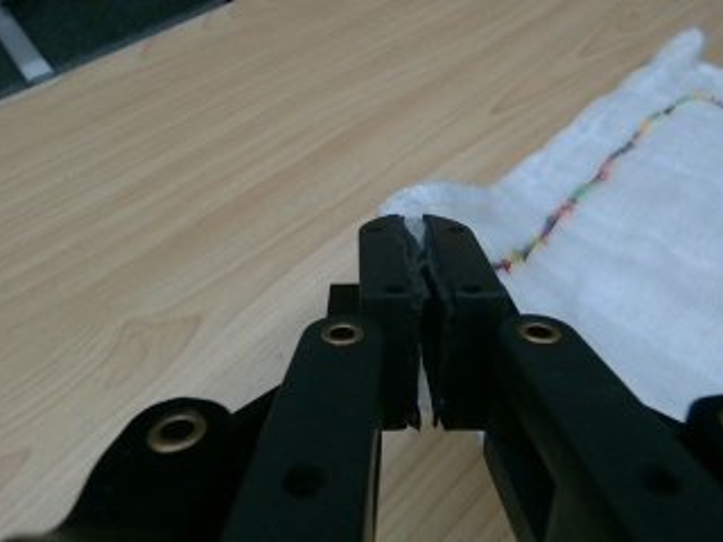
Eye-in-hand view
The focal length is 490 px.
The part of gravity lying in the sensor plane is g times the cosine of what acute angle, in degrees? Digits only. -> 56
